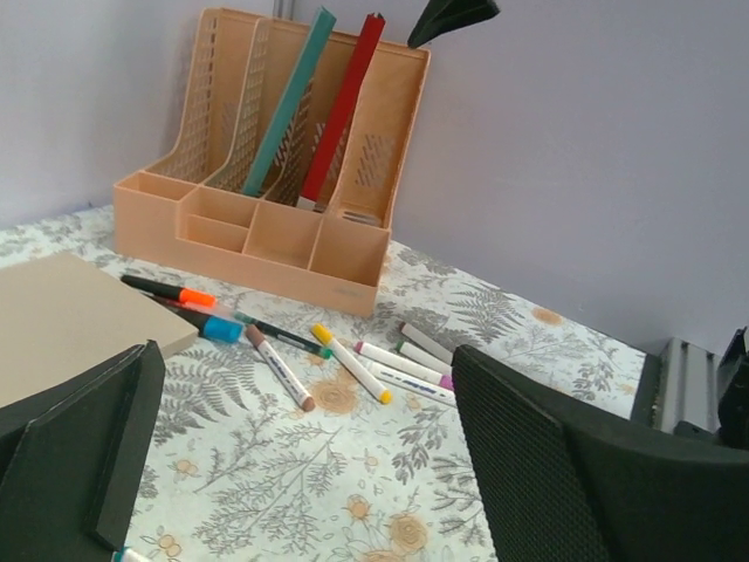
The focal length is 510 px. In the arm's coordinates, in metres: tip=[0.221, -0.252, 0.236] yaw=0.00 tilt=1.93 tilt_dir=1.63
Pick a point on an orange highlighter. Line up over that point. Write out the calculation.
Orange highlighter: at (176, 293)
Going straight down, the gripper lands: below the picture
Error right in the picture ~ -0.112 m
Error up in the picture ~ 0.353 m
Picture right, in the arm's axes = (cos(yaw), sin(yaw)) = (cos(0.00), sin(0.00)) = (1.000, 0.000)
Picture up, in the arm's axes = (-sin(yaw), cos(yaw)) = (0.000, 1.000)
Move = error right * picture right + error up * picture up = -0.112 * (1.000, 0.000) + 0.353 * (0.000, 1.000) = (-0.112, 0.353) m
New position = tip + move = (0.221, -0.252) + (-0.112, 0.353) = (0.109, 0.101) m
Distance to move = sqrt((-0.112)**2 + 0.353**2) = 0.370 m
Lined up before the move (within 0.02 m)? 0.370 >= 0.02, so no
